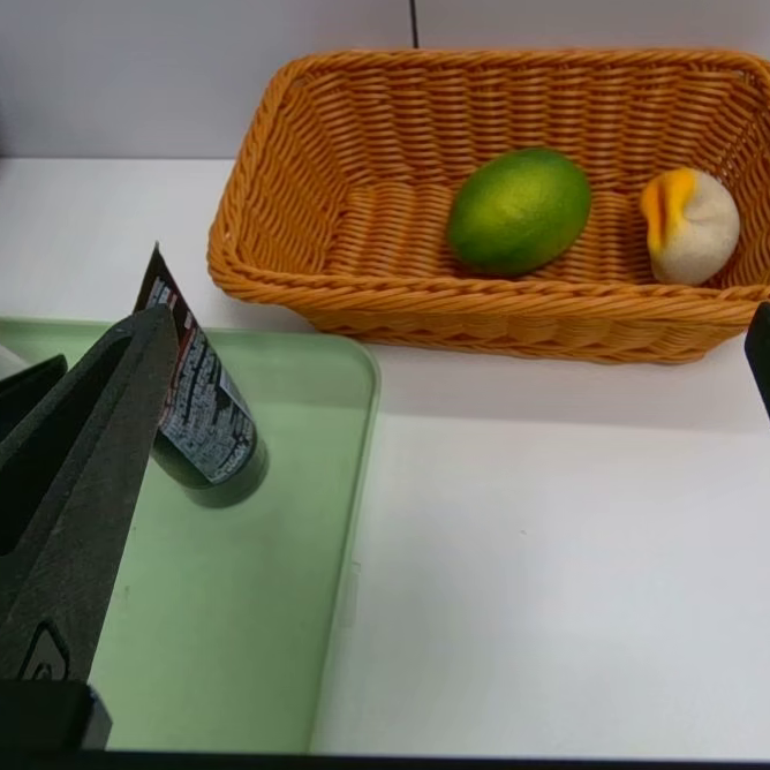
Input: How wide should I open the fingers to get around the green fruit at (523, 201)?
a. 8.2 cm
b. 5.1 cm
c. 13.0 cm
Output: a
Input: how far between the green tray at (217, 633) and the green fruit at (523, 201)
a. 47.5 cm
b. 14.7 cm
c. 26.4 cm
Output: c
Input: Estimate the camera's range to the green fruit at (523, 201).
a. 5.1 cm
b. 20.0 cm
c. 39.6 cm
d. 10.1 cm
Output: c
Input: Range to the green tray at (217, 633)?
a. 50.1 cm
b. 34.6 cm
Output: b
